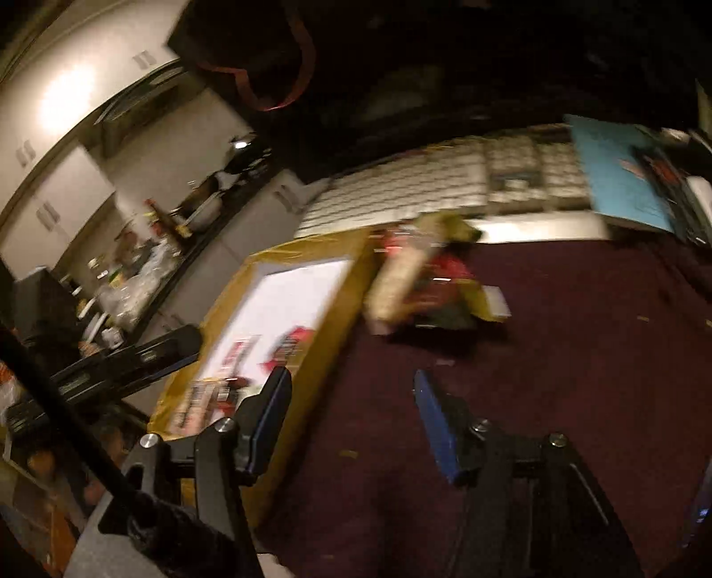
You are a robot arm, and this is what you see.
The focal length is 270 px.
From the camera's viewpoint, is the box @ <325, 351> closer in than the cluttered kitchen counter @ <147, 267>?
Yes
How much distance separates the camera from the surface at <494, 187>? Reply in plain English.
23 cm.
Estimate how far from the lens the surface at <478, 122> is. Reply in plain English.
Estimated at 27 cm.
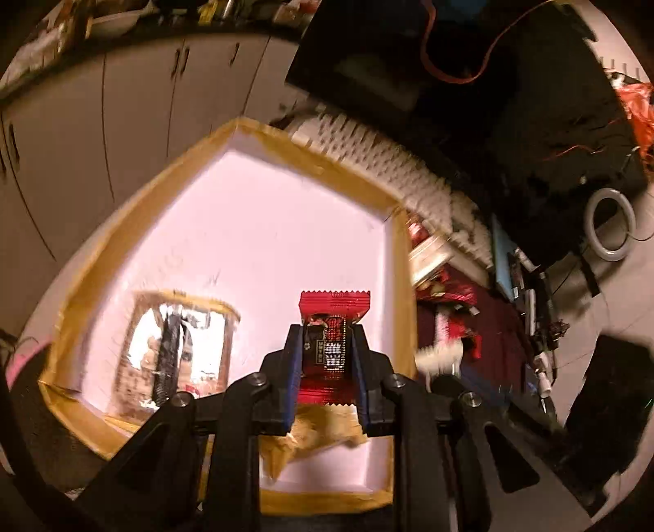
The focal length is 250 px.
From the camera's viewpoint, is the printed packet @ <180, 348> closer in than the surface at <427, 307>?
Yes
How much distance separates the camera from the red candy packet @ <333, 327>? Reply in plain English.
12 cm.
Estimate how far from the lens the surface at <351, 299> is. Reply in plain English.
Estimated at 13 cm.
